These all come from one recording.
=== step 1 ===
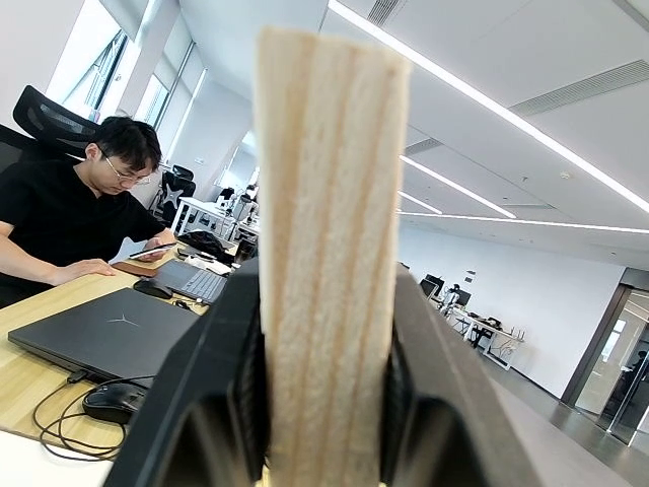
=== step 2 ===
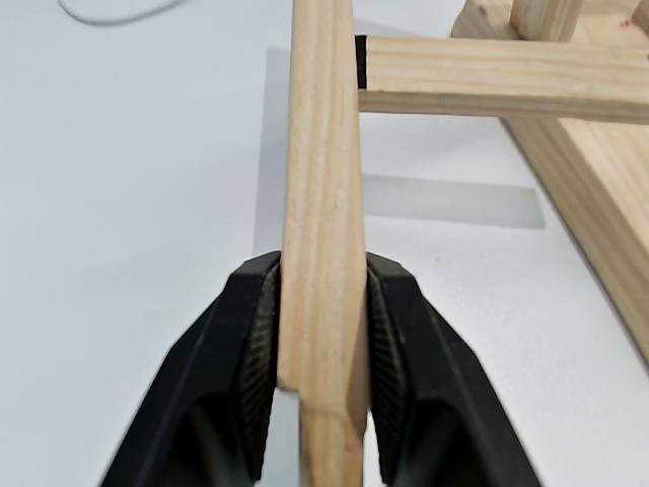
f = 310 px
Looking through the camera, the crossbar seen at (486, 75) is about 12 cm away.
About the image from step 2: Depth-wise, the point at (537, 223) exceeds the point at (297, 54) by 6 cm.
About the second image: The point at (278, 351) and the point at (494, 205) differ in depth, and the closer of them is the point at (278, 351).
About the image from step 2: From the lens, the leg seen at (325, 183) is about 9 cm away.
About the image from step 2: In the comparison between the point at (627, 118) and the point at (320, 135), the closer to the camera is the point at (320, 135).
